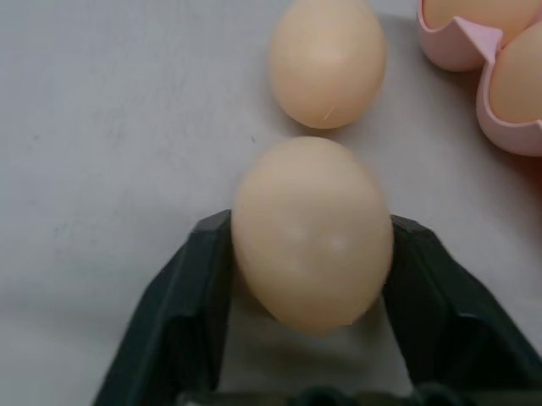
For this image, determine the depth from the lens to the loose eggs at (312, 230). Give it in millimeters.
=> 71mm.
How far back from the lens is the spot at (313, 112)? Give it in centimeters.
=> 10.1cm.
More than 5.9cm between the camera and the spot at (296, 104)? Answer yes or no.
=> Yes.
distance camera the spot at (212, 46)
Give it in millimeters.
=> 132mm.
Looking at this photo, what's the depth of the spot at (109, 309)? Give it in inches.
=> 3.4in.
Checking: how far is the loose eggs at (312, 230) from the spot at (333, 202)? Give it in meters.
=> 0.008m.
